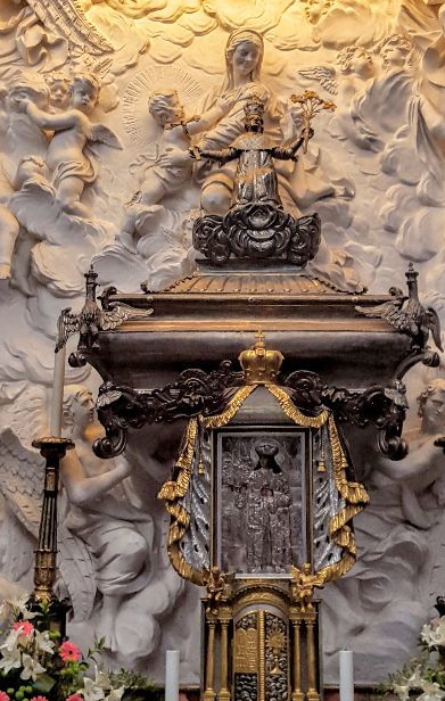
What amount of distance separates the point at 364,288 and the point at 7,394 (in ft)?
5.52

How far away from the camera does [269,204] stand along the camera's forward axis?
22.2ft

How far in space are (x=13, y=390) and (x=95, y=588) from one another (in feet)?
3.20

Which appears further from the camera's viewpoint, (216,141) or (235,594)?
(216,141)

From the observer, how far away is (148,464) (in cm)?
664

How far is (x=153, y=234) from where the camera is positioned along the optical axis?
7.13 meters

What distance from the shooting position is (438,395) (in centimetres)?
669

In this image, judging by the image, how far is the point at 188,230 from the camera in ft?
23.3

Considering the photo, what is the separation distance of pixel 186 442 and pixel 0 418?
1114 millimetres

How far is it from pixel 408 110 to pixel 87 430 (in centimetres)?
217

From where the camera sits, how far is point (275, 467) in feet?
20.2

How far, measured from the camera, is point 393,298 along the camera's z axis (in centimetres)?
636

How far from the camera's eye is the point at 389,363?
20.7ft

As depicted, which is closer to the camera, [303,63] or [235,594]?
[235,594]

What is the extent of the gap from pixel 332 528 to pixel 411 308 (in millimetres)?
973

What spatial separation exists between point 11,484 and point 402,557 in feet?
5.70

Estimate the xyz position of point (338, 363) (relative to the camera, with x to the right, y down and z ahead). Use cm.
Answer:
(48, 5, 634)

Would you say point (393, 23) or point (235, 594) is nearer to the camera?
point (235, 594)

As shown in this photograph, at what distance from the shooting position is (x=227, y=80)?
724 cm

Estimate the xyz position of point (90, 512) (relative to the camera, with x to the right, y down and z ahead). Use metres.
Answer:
(-0.57, 0.70, 6.66)

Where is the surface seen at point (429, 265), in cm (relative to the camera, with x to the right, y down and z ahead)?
(96, -39, 704)
